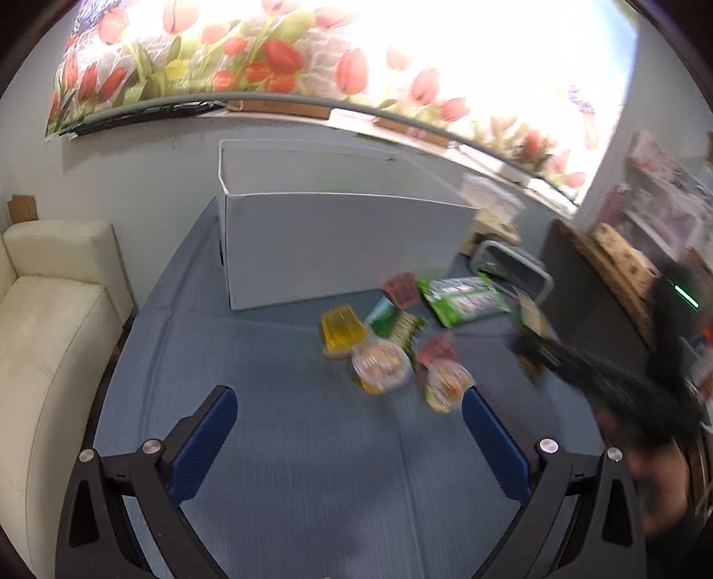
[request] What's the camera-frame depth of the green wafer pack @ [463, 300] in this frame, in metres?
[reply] That's 0.328 m.
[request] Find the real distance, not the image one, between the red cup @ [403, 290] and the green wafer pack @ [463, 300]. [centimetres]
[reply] Looks like 8.9 cm.
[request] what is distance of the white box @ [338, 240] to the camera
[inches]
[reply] It's 9.6 in away.
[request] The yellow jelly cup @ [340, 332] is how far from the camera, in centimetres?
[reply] Maybe 23.1 cm.
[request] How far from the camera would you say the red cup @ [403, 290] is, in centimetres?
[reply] 30.2 cm from the camera.
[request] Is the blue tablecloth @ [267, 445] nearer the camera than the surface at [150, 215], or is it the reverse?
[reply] The blue tablecloth @ [267, 445] is in front.
